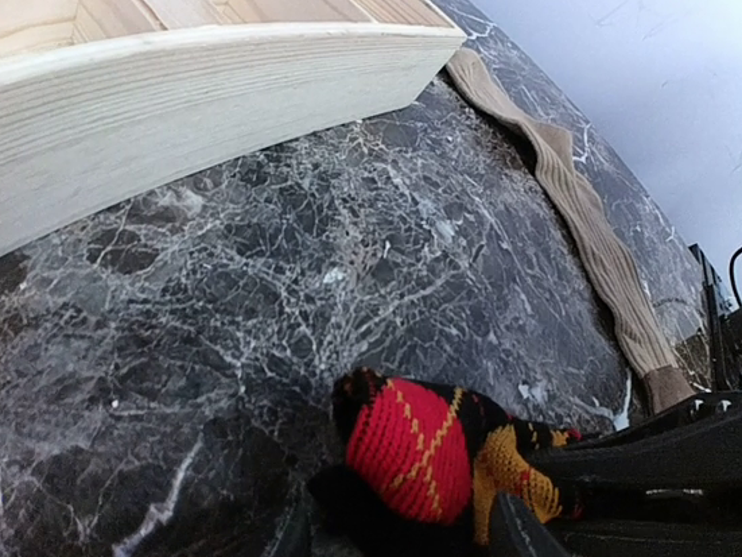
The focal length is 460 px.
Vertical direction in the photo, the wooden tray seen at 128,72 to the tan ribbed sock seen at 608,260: down.
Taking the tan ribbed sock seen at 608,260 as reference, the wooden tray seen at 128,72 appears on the left side in the photo.
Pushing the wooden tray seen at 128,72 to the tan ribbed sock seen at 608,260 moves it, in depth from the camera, farther
